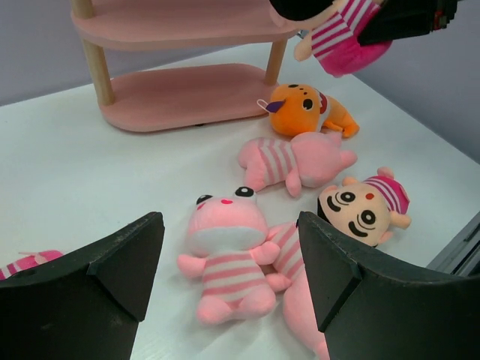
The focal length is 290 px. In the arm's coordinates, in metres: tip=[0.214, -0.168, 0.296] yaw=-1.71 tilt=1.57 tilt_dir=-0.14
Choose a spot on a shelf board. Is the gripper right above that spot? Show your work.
Shelf board: at (129, 25)
Going straight down, the gripper lands at: (210, 338)
Error right in the picture ~ -0.156 m
Error up in the picture ~ 0.383 m
Picture right, in the arm's axes = (cos(yaw), sin(yaw)) = (cos(-1.71), sin(-1.71)) = (-0.139, -0.990)
Picture up, in the arm's axes = (-sin(yaw), cos(yaw)) = (0.990, -0.139)
Move = error right * picture right + error up * picture up = -0.156 * (-0.139, -0.990) + 0.383 * (0.990, -0.139) = (0.401, 0.101) m
New position = tip + move = (0.214, -0.168) + (0.401, 0.101) = (0.615, -0.067) m
Distance to move = sqrt(0.401**2 + 0.101**2) = 0.414 m
Lined up (within 0.02 m)? 0.414 >= 0.02, so no
